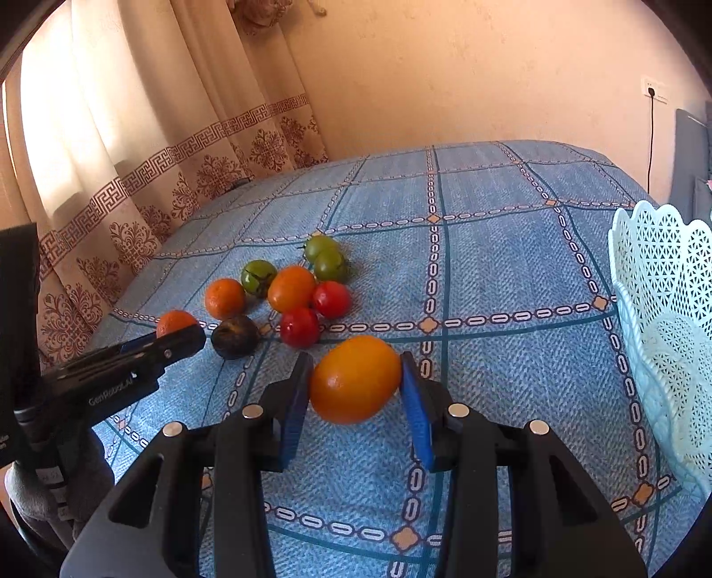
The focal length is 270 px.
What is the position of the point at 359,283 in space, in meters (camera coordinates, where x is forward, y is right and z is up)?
(0.226, 0.005, 0.007)

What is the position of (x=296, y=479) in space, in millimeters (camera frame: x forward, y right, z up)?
(124, -32, -104)

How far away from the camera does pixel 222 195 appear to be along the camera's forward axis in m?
0.562

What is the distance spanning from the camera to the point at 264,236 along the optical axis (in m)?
0.330

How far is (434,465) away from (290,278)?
0.173 m

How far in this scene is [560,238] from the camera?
7.36 inches

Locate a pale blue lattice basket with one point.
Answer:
[663, 320]

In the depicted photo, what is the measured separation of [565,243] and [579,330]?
3.61 inches

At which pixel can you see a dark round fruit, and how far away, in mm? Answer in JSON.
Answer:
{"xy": [235, 337], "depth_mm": 190}

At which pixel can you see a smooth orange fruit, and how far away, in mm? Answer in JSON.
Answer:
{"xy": [355, 379], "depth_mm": 104}

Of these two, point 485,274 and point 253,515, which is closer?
point 253,515

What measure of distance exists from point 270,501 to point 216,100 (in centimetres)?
80.1

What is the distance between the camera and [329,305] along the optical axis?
0.643 ft

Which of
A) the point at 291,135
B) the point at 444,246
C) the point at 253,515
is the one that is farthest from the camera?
the point at 291,135

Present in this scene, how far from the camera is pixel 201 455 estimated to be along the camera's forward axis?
61mm

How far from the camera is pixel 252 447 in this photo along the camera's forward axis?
2.51 inches

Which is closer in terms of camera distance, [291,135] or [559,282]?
[559,282]

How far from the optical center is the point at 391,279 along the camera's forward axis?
0.217 m

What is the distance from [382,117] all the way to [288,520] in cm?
114.8

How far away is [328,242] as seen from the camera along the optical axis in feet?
0.814
